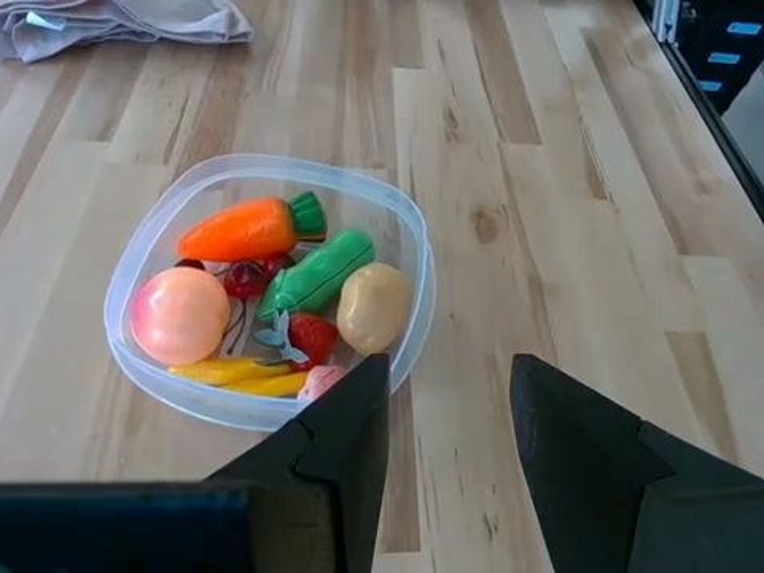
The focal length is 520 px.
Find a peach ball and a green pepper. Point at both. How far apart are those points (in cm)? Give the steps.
Peach ball: at (180, 312), depth ≈ 27.8 cm
Green pepper: at (317, 272), depth ≈ 31.7 cm
Offset in the image plane ≈ 7.1 cm
Depth offset = 31.7 − 27.8 = 3.9 cm
Total distance = √(offset in the image plane² + depth offset²) = √(7.1² + 3.9²) = 8.1 cm
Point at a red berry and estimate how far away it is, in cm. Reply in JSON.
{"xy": [311, 333], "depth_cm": 29.9}
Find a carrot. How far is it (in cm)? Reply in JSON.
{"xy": [239, 231], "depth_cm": 31.8}
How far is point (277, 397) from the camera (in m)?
0.292
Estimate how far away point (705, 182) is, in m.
0.470
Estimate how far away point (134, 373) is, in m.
0.292
